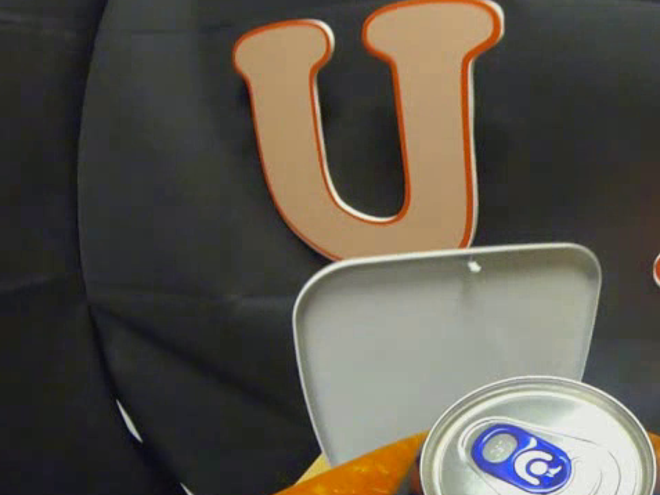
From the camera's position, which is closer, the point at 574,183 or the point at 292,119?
the point at 574,183

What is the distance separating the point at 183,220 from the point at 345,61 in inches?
12.08

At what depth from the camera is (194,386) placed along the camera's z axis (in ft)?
2.262

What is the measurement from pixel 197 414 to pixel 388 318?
0.605 metres

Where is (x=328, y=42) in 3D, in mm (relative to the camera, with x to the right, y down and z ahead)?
(-21, -236, 423)

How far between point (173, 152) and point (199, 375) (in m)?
0.377

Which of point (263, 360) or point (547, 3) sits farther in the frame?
point (263, 360)

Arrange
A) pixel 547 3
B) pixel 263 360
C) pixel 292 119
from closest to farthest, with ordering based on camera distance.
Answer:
1. pixel 547 3
2. pixel 292 119
3. pixel 263 360

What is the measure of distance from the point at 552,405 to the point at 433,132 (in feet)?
1.087

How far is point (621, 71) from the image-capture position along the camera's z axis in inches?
11.70

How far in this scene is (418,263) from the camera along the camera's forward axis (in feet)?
0.771

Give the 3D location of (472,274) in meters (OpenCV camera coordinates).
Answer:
(0.081, 0.018, 0.245)

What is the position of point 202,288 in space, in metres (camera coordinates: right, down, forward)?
(-0.182, 0.062, 0.599)

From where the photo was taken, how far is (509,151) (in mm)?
368

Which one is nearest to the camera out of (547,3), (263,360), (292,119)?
(547,3)

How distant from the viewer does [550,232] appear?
376 millimetres

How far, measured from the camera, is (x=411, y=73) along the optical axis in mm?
374

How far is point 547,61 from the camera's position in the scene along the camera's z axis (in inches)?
12.89

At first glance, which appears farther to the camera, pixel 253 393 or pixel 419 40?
pixel 253 393

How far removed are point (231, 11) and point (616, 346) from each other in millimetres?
638

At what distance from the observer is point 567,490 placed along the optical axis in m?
0.083

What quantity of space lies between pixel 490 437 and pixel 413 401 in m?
0.183

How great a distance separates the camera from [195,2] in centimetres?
50.3
